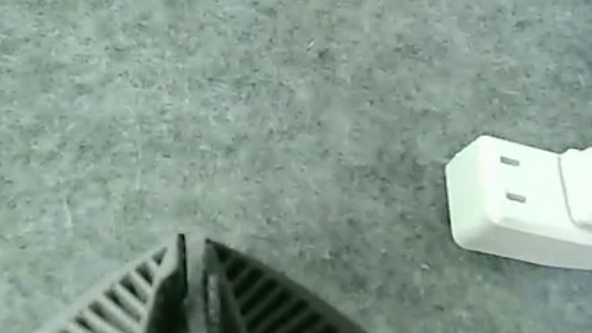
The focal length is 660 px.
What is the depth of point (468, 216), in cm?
19.0
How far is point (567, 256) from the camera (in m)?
0.19
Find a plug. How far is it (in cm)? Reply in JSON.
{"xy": [507, 206], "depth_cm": 18.2}
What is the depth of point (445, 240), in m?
0.20
